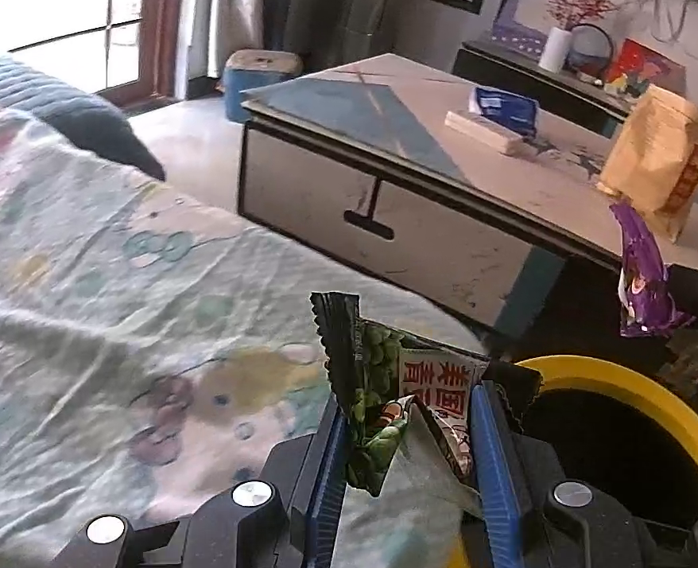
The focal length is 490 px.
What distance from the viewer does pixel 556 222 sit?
738mm

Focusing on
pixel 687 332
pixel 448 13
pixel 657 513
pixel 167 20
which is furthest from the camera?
pixel 448 13

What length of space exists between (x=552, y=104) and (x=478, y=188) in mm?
1297

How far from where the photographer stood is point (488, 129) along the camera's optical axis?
0.93 metres

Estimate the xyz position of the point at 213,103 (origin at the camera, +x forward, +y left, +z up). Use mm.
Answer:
(2002, 611, 789)

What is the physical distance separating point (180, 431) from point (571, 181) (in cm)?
89.6

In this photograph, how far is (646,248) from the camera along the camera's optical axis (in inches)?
6.12

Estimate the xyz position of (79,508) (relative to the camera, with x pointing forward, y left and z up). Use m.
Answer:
(0.164, 0.114, -0.090)

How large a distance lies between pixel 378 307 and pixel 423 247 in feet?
2.01

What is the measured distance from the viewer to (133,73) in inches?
73.25

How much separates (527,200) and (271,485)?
78.9 centimetres

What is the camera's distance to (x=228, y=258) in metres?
0.30

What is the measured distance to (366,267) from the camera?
98.3cm

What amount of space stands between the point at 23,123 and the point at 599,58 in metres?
2.25

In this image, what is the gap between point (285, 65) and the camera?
174.3cm

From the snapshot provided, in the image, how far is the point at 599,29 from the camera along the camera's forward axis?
1791mm

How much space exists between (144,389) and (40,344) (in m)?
0.07

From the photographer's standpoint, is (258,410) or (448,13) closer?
(258,410)

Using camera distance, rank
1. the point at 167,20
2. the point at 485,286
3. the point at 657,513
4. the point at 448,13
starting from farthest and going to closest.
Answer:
the point at 448,13
the point at 167,20
the point at 485,286
the point at 657,513

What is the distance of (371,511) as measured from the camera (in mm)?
192

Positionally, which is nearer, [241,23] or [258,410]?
[258,410]

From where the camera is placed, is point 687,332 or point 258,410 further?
point 687,332

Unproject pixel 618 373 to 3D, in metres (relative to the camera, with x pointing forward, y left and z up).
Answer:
(0.358, -0.222, -0.075)
